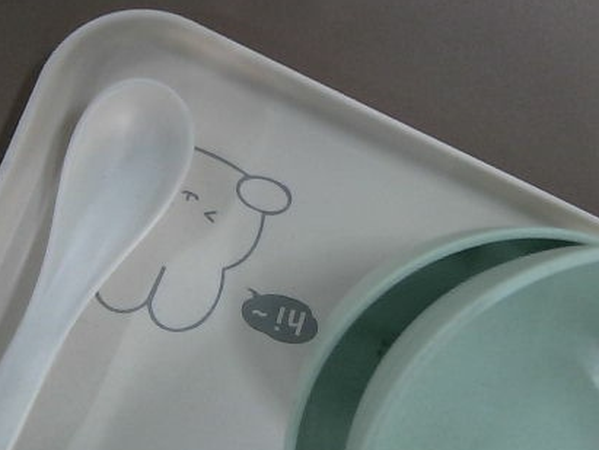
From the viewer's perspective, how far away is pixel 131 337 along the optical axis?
0.23m

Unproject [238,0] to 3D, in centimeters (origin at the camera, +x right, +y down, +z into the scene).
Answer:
(-2.0, -7.4, 21.9)

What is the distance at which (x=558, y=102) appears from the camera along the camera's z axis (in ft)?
0.79

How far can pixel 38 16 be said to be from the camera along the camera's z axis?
0.21 m

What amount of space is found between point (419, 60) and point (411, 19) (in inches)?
0.55

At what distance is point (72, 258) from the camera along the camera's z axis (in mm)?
214

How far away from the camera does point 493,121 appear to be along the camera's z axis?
24.0 cm

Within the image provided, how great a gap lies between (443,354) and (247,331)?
0.253 feet

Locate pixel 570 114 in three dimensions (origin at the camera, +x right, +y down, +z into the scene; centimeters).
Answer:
(9.8, -4.0, 24.4)

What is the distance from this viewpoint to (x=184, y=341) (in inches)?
9.37

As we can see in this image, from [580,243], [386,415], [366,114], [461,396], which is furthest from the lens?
[580,243]

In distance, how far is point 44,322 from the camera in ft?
0.70

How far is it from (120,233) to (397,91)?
0.10 m

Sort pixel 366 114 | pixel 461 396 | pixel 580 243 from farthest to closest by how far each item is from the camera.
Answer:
1. pixel 580 243
2. pixel 366 114
3. pixel 461 396

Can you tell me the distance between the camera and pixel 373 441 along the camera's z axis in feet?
0.55

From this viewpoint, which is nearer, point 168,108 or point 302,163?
point 168,108

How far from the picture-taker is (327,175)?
23.4cm

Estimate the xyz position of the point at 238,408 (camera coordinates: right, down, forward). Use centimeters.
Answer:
(-2.2, 6.5, 24.6)

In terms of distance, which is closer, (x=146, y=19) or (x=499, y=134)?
(x=146, y=19)

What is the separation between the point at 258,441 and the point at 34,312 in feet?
0.30

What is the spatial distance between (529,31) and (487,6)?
0.71 inches

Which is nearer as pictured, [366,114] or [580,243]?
[366,114]

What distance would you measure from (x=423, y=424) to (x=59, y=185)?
0.425 feet
